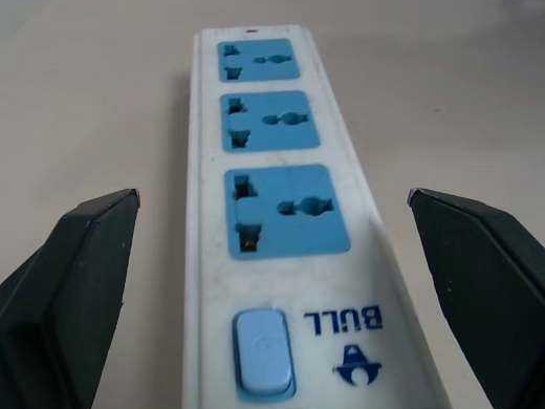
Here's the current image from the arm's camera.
Using the wrist camera's axes, express the position of the power strip at pixel (301, 319) relative to the blue switch at pixel (266, 379) as left/right, up/down and forward/back distances. Roughly is fine.
Answer:
1 cm right; 1 cm up; 1 cm forward
From what you can see, is the blue switch too wide to fit between fingers opened to 2.8 cm?
1. Yes 2. No
Answer:
2
